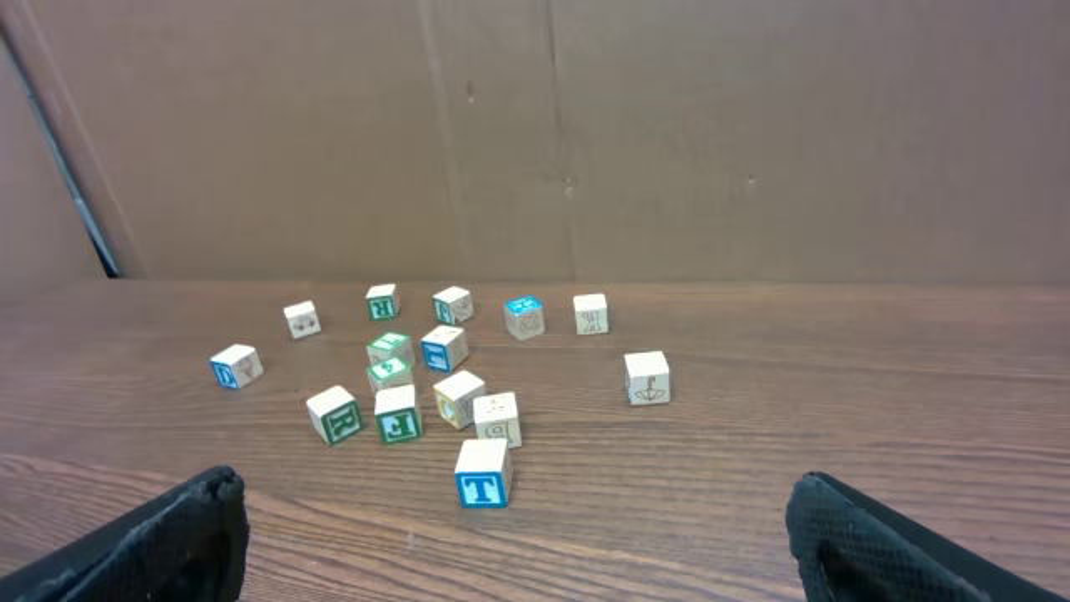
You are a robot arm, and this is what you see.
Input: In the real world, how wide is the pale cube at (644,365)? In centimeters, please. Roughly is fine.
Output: 3 cm
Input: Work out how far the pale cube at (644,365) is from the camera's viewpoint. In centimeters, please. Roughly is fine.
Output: 41 cm
